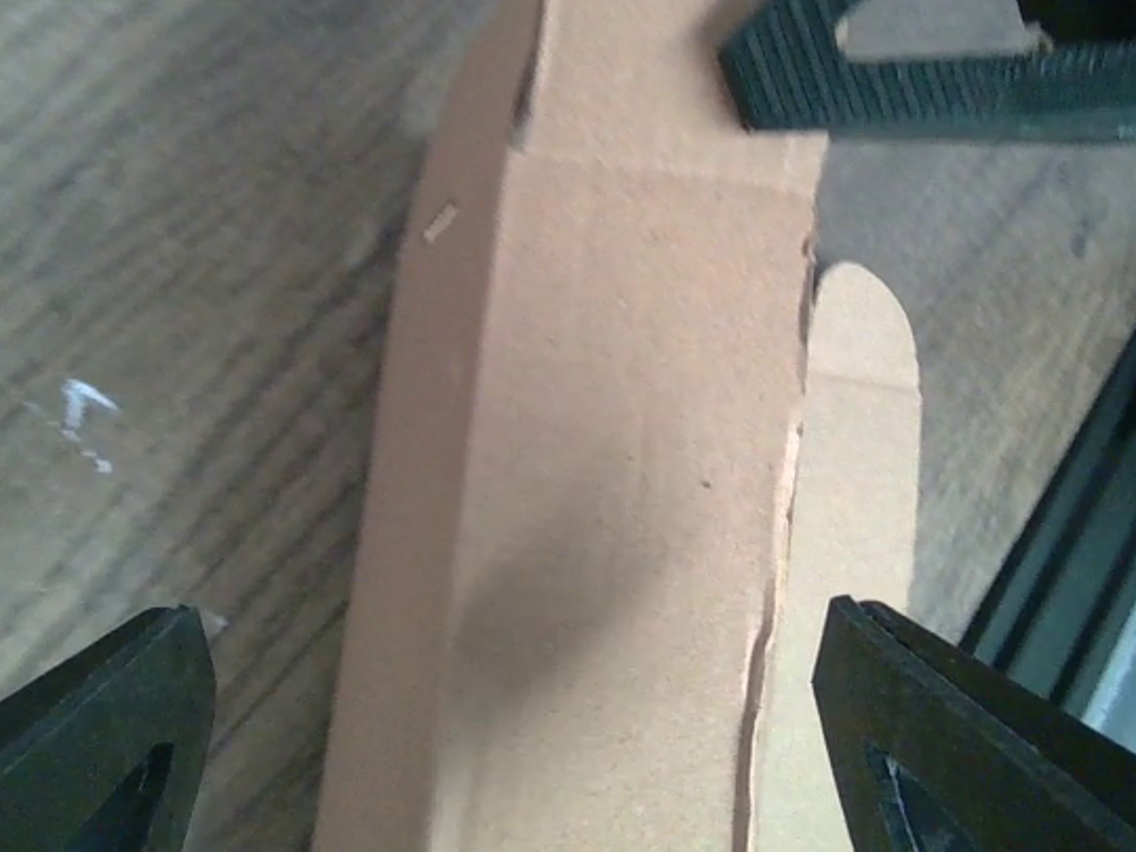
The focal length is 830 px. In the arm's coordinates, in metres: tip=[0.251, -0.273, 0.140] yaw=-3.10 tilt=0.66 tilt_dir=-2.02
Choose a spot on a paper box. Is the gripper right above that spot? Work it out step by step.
Paper box: pixel (570, 614)
Spot straight below the gripper: (455, 619)
Error right in the image ≈ 0.015 m
Error up in the image ≈ 0.000 m
Image right, in the arm's axes = (cos(yaw), sin(yaw)) = (cos(-3.10), sin(-3.10)) = (-0.999, -0.042)
Image up, in the arm's axes = (-sin(yaw), cos(yaw)) = (0.042, -0.999)
Move = error right × image right + error up × image up = 0.015 × (-0.999, -0.042) + 0.000 × (0.042, -0.999) = (-0.015, -0.001) m
New position = tip + move = (0.251, -0.273) + (-0.015, -0.001) = (0.236, -0.274) m
Distance to move = √((-0.015)² + (-0.001)²) = 0.015 m
Lined up (within 0.02 m)? 0.015 < 0.02, so yes
